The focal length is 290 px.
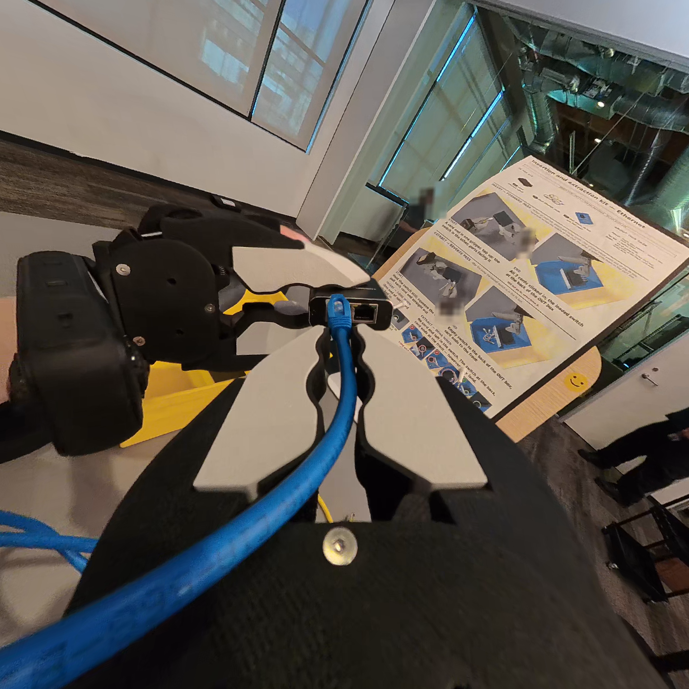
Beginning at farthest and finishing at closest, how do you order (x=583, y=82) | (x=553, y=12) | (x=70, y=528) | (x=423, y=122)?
1. (x=423, y=122)
2. (x=583, y=82)
3. (x=553, y=12)
4. (x=70, y=528)

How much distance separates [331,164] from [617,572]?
4.167 meters

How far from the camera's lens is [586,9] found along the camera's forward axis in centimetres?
193.6

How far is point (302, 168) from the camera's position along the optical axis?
10.559ft

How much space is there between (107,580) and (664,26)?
3248mm

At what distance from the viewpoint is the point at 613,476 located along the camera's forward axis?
2.998 metres

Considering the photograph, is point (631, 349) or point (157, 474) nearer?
point (157, 474)

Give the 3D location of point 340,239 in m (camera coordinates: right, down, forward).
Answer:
(-0.054, -1.517, 4.163)

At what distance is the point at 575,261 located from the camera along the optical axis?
40.9cm

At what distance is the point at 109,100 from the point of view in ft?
6.450

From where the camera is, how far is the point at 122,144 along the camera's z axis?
215.9 cm

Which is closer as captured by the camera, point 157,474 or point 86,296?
point 157,474

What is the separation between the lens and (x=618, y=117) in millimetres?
3749

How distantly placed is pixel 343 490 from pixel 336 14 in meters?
3.664

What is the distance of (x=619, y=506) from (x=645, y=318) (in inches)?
92.83

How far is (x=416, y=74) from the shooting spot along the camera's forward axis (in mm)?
2875

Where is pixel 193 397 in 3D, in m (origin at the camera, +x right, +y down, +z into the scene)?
(-0.163, 0.058, 0.313)

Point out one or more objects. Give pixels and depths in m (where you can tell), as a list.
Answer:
- blue ethernet cord [345,391]
- switch [373,311]: 0.181 m
- instruction board [540,298]: 0.409 m
- yellow bin [179,391]
